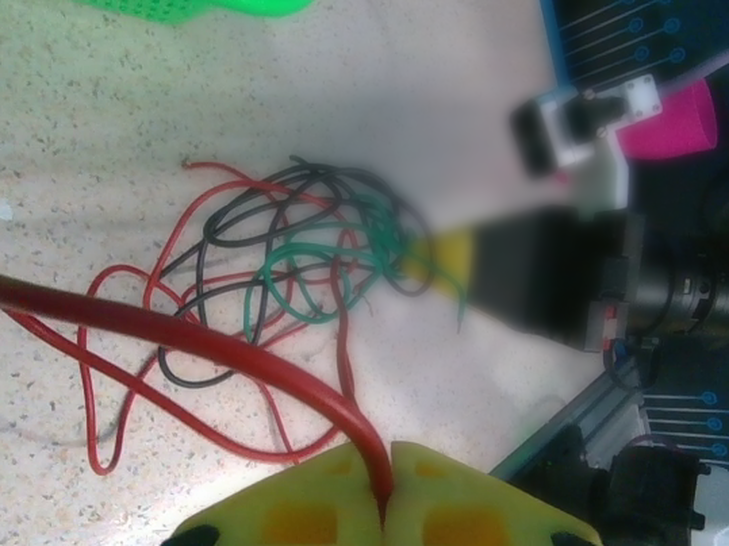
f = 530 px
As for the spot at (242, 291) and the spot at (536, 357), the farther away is the spot at (536, 357).
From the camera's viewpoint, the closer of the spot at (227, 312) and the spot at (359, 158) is the spot at (227, 312).
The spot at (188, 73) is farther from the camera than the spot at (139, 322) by 26.2 cm.
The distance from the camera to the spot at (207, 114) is 33.0 cm.
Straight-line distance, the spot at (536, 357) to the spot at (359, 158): 29.9 cm.
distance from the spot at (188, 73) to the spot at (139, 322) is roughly 30.3 cm
